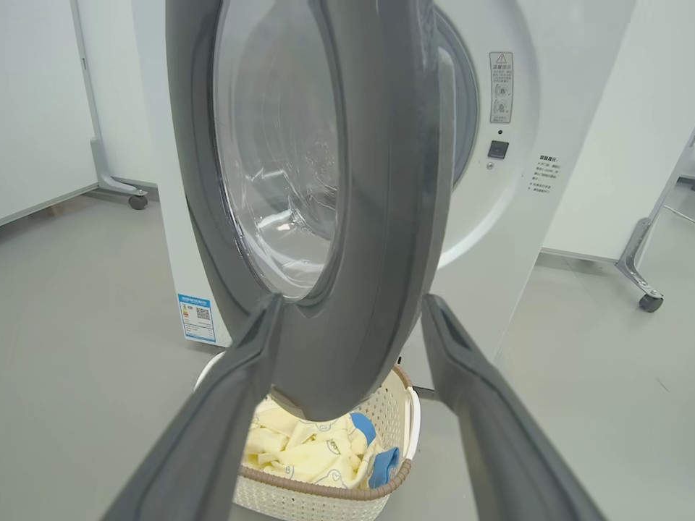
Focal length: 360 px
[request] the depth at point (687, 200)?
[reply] 2.219 m or so.
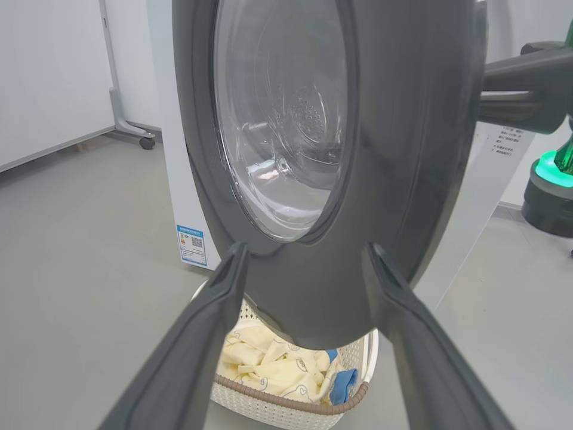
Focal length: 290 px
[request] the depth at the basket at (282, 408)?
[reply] 0.377 m or so.
